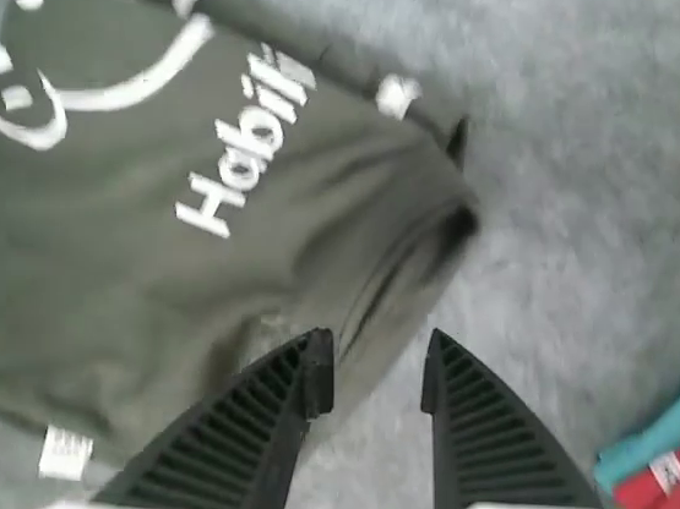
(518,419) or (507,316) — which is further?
(507,316)

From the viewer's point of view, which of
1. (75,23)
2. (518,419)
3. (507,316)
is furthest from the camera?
(507,316)

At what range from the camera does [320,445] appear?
0.765 feet

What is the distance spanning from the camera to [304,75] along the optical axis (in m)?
0.200

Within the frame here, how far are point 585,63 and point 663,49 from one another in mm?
29

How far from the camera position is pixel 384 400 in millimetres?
228

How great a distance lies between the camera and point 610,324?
21.7 centimetres

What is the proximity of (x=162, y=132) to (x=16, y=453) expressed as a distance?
0.495ft

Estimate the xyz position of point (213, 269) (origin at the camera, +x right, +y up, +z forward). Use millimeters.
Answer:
(-49, -6, 220)

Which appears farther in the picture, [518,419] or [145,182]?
[145,182]

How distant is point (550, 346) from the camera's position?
220 millimetres

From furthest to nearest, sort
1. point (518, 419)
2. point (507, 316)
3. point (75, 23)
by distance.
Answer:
point (507, 316) > point (75, 23) > point (518, 419)

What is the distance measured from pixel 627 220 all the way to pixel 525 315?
0.054 metres

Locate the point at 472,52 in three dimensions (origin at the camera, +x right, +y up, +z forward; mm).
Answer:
(48, 74, 200)

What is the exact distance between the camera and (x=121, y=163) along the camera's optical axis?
0.207 meters

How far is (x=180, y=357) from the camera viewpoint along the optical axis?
228 mm

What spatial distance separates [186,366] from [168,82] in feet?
0.362

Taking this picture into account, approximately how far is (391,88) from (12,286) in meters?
0.164

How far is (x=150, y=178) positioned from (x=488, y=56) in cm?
13.2

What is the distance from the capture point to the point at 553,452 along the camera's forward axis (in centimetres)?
8.8

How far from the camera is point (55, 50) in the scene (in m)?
0.192

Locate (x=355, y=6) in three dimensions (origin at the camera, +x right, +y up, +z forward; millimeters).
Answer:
(6, 89, 200)
